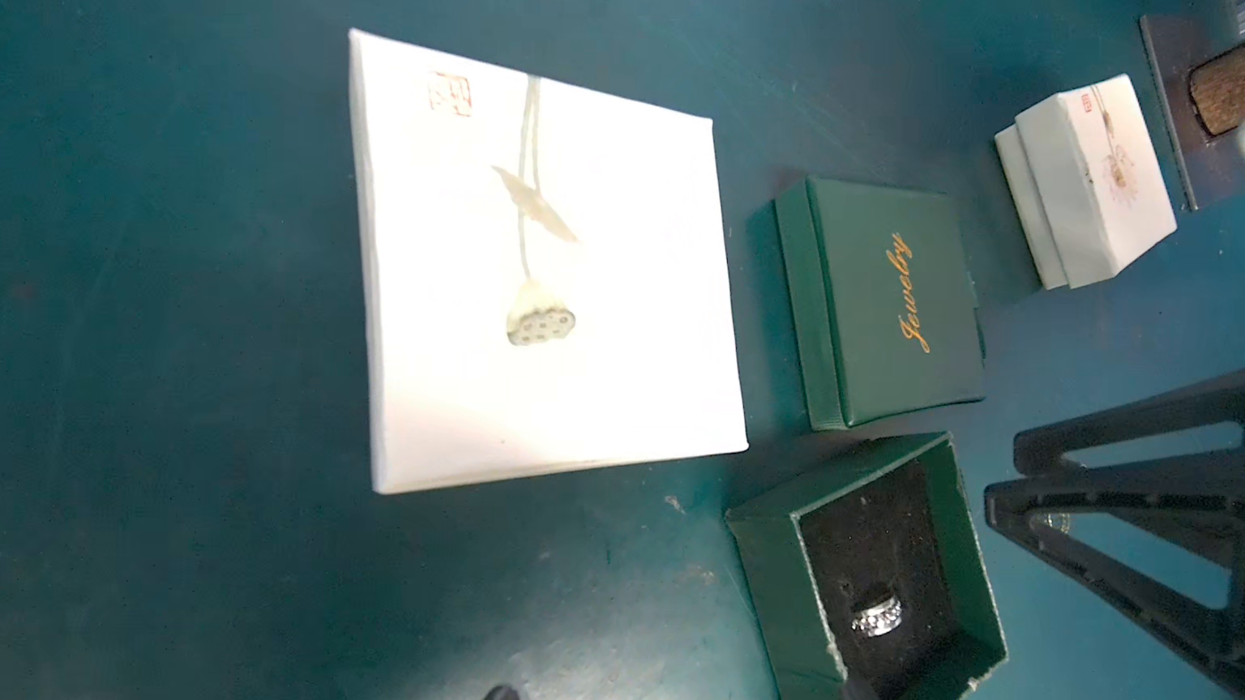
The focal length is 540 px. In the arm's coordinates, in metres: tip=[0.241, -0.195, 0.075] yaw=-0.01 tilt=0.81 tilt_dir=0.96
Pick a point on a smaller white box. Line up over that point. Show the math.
Smaller white box: pixel (1079, 155)
Spot straight below the gripper: (562, 603)
Offset right in the image ≈ 0.230 m
Offset up in the image ≈ 0.170 m
Image right, in the arm's axes = (cos(yaw), sin(yaw)) = (cos(-0.01), sin(-0.01)) = (1.000, -0.010)
Image up, in the arm's axes = (-sin(yaw), cos(yaw)) = (0.010, 1.000)
Move = offset right × image right + offset up × image up = 0.230 × (1.000, -0.010) + 0.170 × (0.010, 1.000) = (0.232, 0.168) m
Target = tip + move = (0.241, -0.195) + (0.232, 0.168) = (0.473, -0.027) m
Length of the move = √(0.232² + 0.168²) = 0.286 m
Lined up before the move (within 0.02 m)? 0.286 ≥ 0.02, so no
